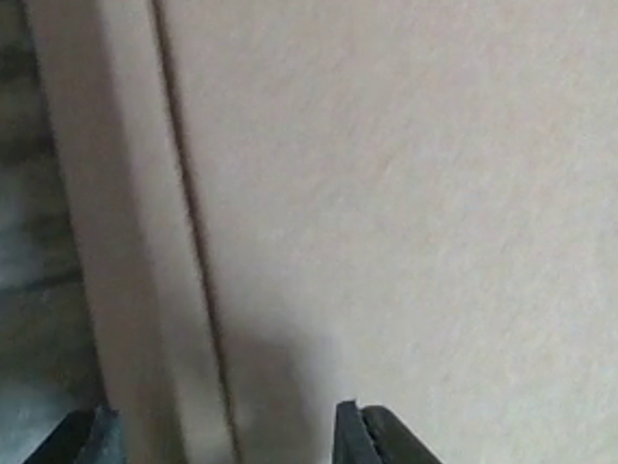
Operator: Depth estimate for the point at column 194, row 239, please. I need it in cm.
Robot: That's 8.9 cm.
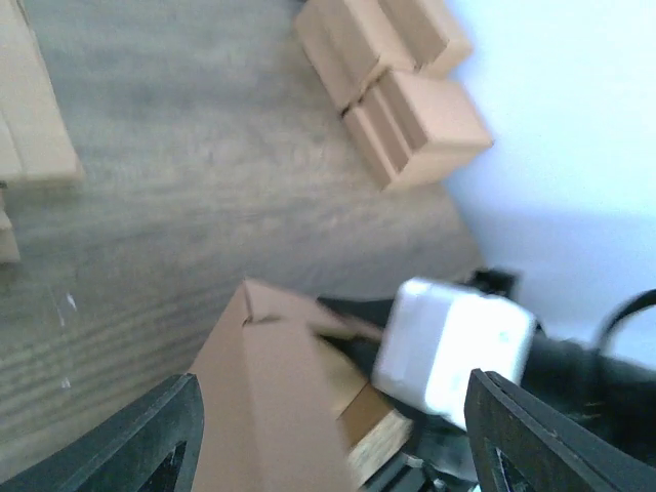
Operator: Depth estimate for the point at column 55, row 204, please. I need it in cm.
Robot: That's 34.1 cm.
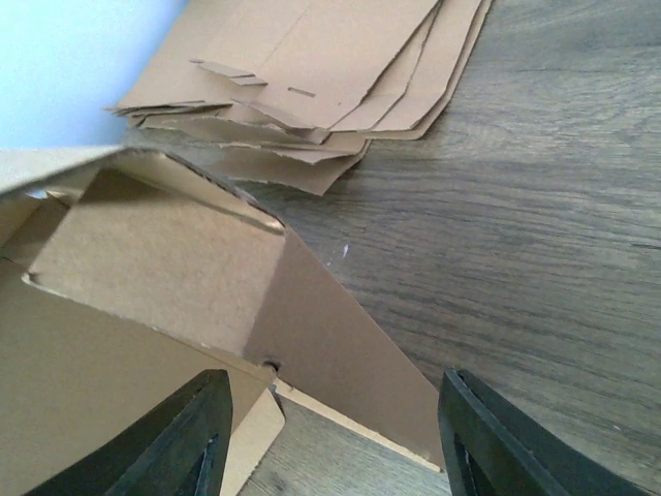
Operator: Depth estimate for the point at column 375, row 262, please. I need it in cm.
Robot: That's 30.9 cm.
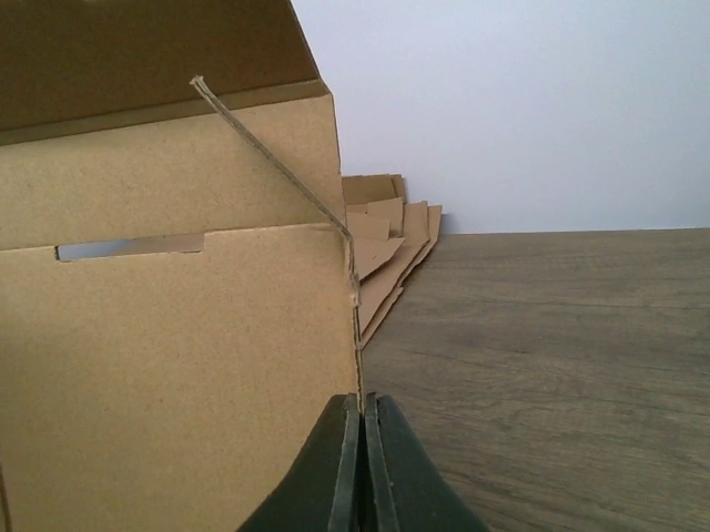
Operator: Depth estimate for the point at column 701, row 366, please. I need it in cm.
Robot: That's 29.4 cm.
